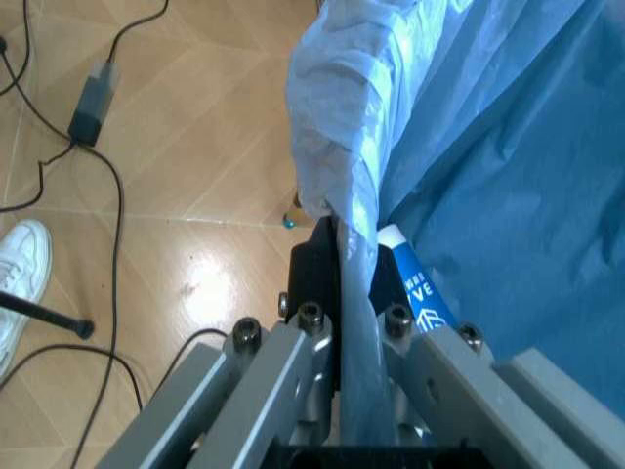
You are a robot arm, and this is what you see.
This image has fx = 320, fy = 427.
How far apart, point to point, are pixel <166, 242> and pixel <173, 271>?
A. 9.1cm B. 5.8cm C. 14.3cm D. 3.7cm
B.
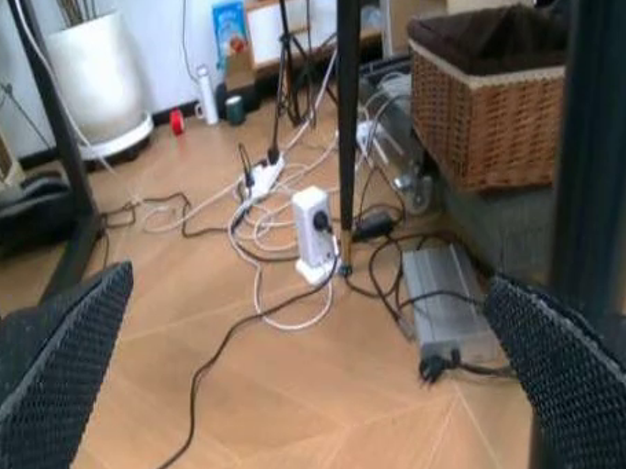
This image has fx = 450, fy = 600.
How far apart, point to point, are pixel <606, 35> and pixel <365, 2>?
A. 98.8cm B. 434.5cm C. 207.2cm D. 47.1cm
C.
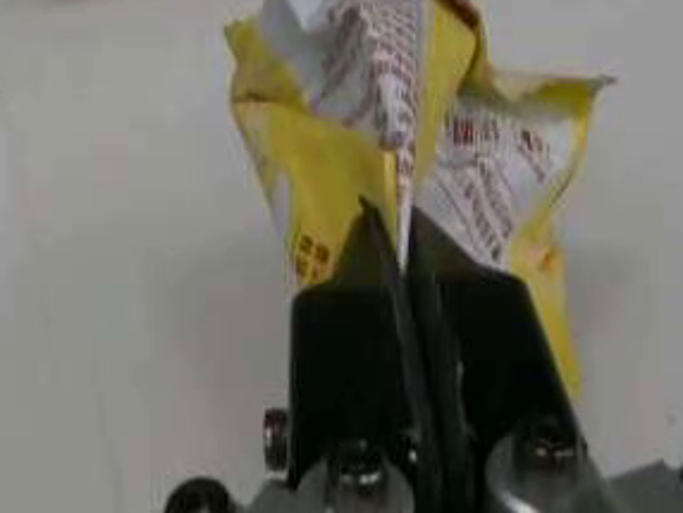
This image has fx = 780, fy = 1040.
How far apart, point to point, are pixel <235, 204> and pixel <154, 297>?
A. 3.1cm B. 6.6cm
A.
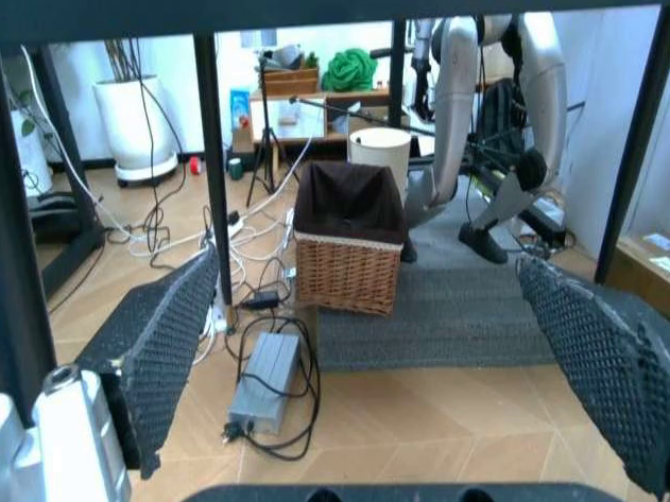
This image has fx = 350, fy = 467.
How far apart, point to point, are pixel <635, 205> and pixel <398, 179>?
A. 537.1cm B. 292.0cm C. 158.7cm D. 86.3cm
D.
